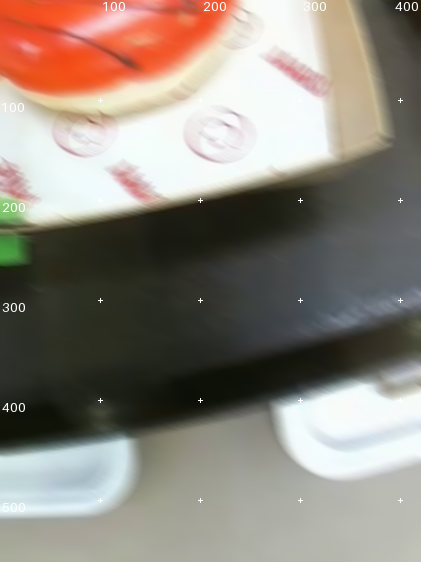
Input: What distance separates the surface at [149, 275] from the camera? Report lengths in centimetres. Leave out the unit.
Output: 20
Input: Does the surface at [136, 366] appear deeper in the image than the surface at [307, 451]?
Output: No
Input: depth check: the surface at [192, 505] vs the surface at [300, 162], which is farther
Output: surface at [192, 505]
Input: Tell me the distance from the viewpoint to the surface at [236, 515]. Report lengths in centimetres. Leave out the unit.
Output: 39
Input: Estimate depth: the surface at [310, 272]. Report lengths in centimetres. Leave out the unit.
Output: 20
